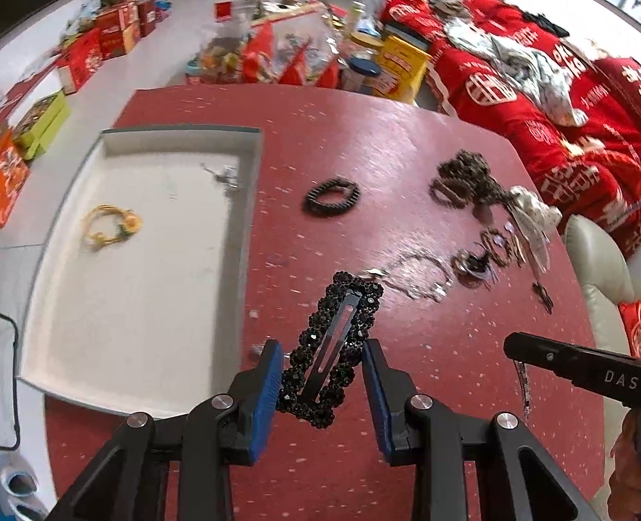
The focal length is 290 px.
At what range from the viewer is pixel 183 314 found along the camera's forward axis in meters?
0.218

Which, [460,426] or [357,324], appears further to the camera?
[357,324]

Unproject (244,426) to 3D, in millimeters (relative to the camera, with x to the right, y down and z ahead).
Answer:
(-21, 45, 67)

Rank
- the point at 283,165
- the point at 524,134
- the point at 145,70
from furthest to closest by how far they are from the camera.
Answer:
the point at 145,70 → the point at 524,134 → the point at 283,165

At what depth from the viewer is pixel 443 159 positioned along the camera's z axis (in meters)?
0.401

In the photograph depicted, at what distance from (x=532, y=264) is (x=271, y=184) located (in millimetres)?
383

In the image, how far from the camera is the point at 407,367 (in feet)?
0.787

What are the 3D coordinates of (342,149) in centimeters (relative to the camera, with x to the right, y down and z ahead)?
(2.8, -14.4, 35.4)

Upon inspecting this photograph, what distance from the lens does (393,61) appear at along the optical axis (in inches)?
26.02

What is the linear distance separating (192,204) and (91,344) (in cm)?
16.7

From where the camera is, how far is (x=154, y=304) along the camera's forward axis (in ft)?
0.705

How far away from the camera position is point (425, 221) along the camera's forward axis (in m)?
0.327

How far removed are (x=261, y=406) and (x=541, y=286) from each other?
0.413m

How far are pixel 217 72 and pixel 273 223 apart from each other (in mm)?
617

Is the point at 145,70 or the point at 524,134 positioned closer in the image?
the point at 524,134

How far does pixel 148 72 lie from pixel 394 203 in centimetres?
187.7

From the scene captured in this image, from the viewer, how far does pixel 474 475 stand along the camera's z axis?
195mm

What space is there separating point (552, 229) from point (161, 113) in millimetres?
635

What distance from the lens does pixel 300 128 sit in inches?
14.14

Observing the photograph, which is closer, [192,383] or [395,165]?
[192,383]

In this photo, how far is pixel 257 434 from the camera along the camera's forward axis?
0.067 meters

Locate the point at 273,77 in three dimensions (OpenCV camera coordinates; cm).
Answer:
(-11.6, -45.3, 60.2)

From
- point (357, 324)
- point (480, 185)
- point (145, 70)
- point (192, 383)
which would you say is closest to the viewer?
point (357, 324)
